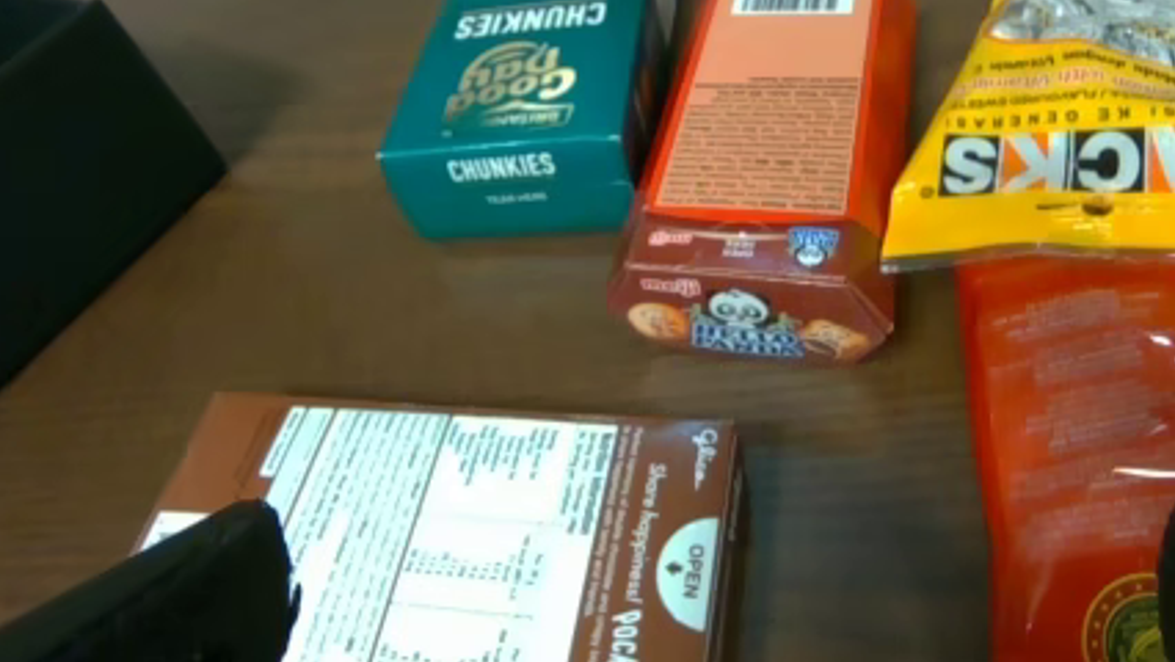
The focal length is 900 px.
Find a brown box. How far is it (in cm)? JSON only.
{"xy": [751, 277], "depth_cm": 23.2}
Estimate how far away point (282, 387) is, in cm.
27.8
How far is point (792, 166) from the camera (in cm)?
24.8
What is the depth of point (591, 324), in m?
0.277
